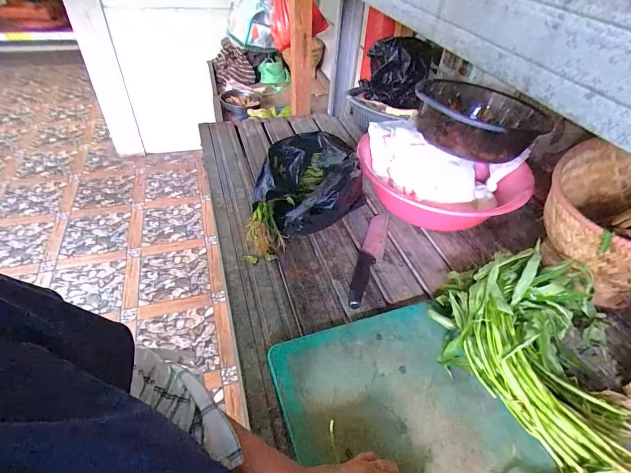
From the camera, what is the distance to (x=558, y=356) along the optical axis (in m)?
0.560

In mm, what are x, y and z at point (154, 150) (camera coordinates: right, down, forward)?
(-1082, -577, 2386)

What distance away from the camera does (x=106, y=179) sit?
6.946ft

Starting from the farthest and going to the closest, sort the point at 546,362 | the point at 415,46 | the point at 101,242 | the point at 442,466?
the point at 101,242 > the point at 415,46 > the point at 546,362 > the point at 442,466

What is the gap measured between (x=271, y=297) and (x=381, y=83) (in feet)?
2.290

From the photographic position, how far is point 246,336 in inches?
21.48

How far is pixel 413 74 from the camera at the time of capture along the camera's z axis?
0.923 m

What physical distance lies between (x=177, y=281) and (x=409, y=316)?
1.415 m

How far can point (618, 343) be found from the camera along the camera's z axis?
58.3 cm

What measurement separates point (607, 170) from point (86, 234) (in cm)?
210.6

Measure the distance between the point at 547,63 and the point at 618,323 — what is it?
1.867 feet

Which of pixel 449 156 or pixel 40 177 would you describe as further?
pixel 40 177

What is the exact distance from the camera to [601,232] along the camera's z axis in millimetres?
500

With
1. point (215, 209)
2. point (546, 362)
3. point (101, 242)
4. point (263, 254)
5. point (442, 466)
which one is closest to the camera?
point (442, 466)

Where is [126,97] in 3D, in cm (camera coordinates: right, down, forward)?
(-116.4, -85.8, 218.1)

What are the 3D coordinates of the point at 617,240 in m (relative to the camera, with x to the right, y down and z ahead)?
(0.420, 0.005, 0.494)

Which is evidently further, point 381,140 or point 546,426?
point 381,140

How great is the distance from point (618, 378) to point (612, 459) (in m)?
0.184

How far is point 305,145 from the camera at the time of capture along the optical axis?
726 millimetres

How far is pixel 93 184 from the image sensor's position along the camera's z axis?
6.791ft

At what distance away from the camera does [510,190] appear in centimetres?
76.0

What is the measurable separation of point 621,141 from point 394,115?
0.738 m

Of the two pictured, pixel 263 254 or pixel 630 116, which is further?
pixel 263 254
